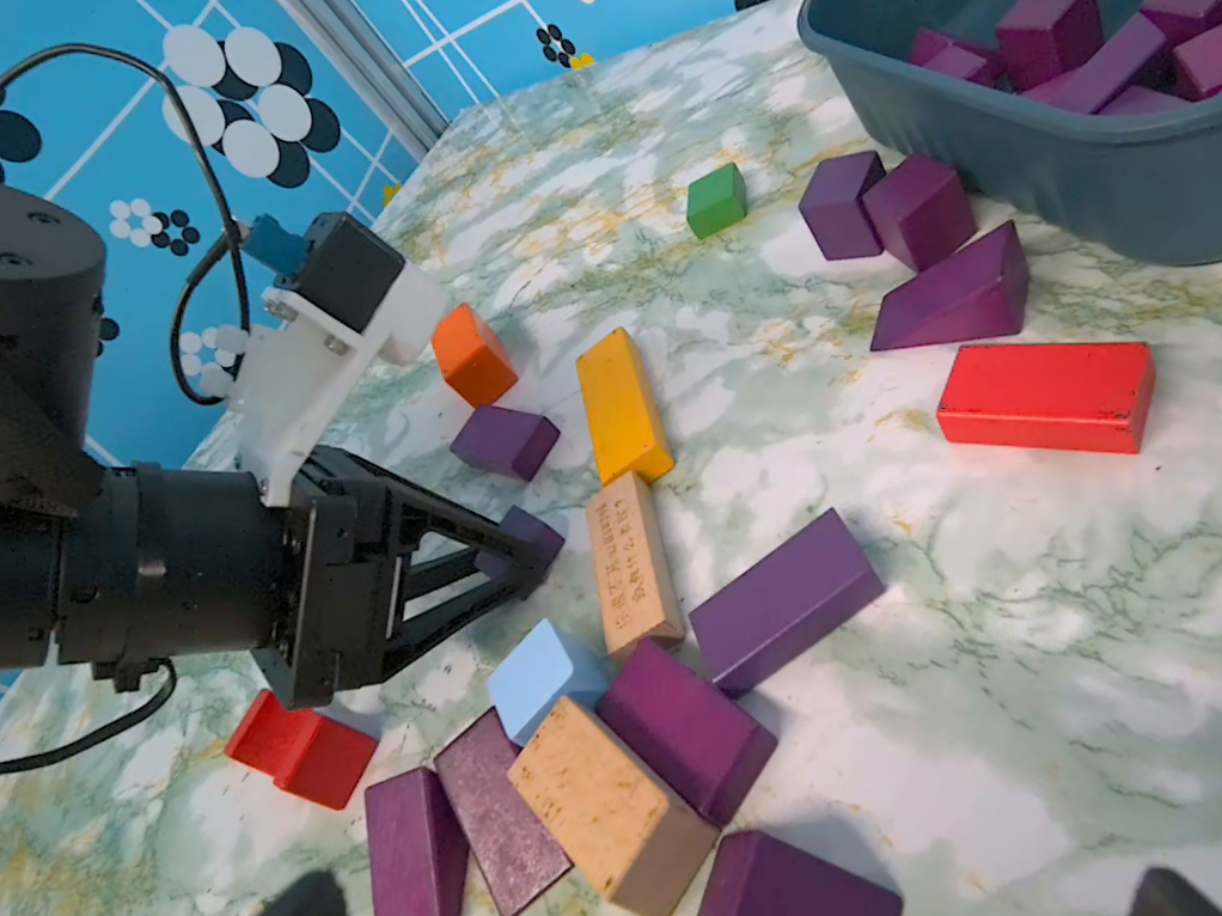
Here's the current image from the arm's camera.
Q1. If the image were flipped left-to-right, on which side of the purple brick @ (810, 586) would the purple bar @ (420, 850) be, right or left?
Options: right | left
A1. right

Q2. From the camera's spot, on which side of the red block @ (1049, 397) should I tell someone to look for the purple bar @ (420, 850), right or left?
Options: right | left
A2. left

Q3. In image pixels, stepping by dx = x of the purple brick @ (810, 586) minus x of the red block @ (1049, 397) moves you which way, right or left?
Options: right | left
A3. left

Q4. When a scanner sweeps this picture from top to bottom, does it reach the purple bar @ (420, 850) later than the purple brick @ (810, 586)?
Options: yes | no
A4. yes

